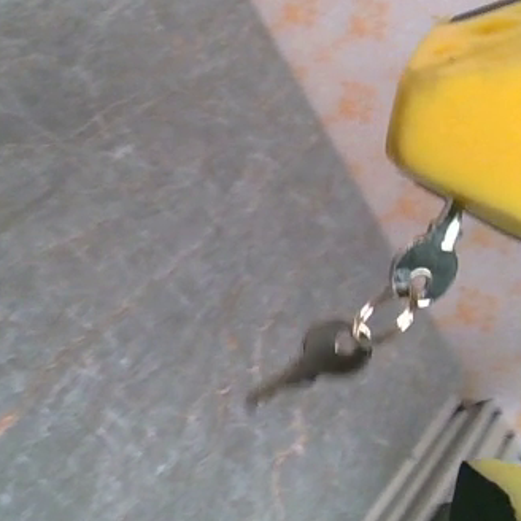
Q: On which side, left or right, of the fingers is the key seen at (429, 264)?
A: right
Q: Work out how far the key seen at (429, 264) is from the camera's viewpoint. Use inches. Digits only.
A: 4.7
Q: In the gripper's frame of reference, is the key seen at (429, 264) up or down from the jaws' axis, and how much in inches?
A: up by 0.7
